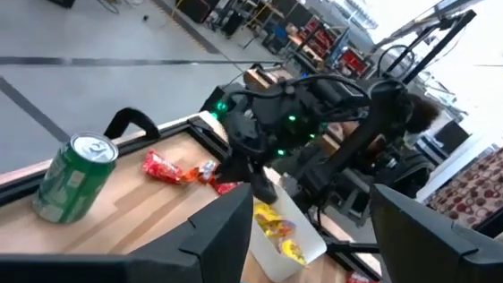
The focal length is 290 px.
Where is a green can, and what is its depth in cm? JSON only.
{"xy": [82, 167], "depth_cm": 34.7}
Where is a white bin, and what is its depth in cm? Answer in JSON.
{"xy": [279, 266], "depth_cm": 55.7}
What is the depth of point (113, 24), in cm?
311.7
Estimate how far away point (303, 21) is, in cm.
516.0
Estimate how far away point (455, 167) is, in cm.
418.3
